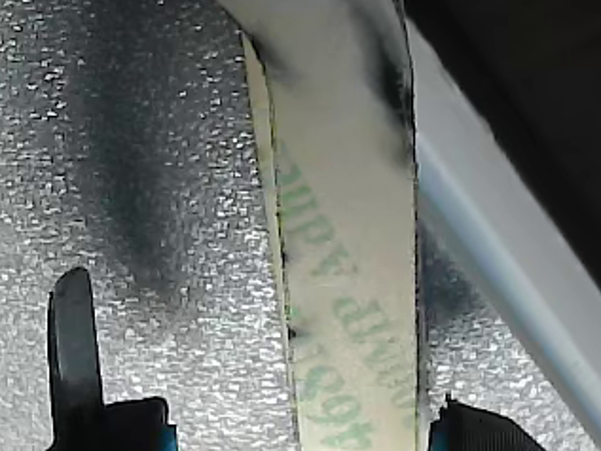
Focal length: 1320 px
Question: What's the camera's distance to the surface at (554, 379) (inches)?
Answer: around 6 in

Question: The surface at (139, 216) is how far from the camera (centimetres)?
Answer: around 13 cm

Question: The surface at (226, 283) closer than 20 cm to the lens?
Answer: yes

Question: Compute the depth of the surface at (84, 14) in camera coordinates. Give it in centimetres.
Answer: around 12 cm

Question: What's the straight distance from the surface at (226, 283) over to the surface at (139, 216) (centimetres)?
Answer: around 1 cm

